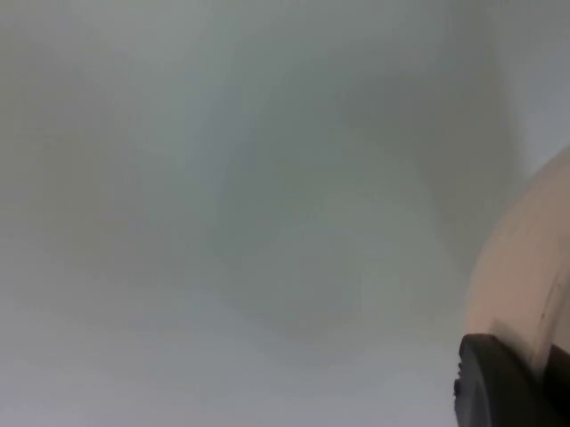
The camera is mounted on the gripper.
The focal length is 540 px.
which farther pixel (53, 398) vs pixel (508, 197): pixel (508, 197)
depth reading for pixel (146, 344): 22.6 centimetres
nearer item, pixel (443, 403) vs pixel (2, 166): pixel (2, 166)
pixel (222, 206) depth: 22.9 centimetres
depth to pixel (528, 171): 25.7 centimetres
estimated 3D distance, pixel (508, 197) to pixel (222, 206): 13.2 centimetres
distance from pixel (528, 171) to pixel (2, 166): 22.6 centimetres
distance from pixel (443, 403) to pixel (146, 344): 13.6 centimetres
